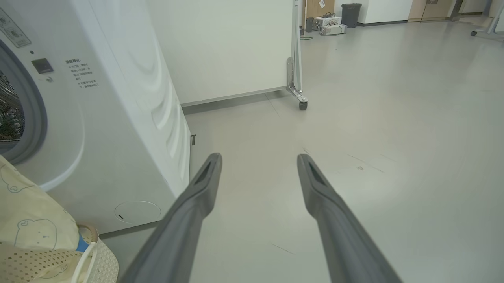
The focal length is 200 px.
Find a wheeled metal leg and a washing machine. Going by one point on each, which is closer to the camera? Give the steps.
Wheeled metal leg: at (291, 89), depth ≈ 106.8 cm
Washing machine: at (95, 133), depth ≈ 33.8 cm
Compare the depths: 33.8 < 106.8
Answer: washing machine
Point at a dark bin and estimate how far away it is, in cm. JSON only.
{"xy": [351, 19], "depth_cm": 261.2}
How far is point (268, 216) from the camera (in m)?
0.549
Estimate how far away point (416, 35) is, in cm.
209.2
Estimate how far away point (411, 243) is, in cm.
45.8
